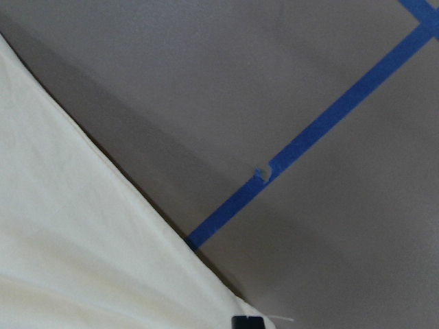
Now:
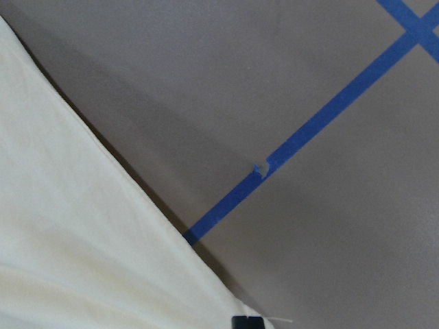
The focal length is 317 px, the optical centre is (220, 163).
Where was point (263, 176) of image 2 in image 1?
[265, 181]
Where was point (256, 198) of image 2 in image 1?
[258, 204]
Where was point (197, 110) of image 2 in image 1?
[194, 110]
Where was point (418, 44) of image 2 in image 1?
[433, 38]
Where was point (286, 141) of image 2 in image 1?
[290, 143]
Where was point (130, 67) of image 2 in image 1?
[121, 63]
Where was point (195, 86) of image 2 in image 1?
[191, 83]
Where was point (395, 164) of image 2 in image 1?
[408, 167]
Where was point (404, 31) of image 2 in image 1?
[418, 23]
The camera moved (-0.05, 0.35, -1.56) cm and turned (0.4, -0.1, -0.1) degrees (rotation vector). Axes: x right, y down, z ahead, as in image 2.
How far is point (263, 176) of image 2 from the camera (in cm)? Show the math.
Match in image 1: (265, 181)
Lens distortion: small
Corrected for the turn = (265, 181) rotated by (-0.4, 0.1, 0.1) degrees = (266, 183)
Disparity in y = 183 - 176 = 7 px, too small to triangulate
Estimated depth ~ 21.0 cm
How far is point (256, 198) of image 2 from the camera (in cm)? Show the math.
Match in image 1: (258, 204)
Lens distortion: small
Corrected for the turn = (258, 204) rotated by (-0.4, 0.1, 0.1) degrees = (259, 206)
Disparity in y = 206 - 198 = 8 px, too small to triangulate
Estimated depth ~ 21.2 cm
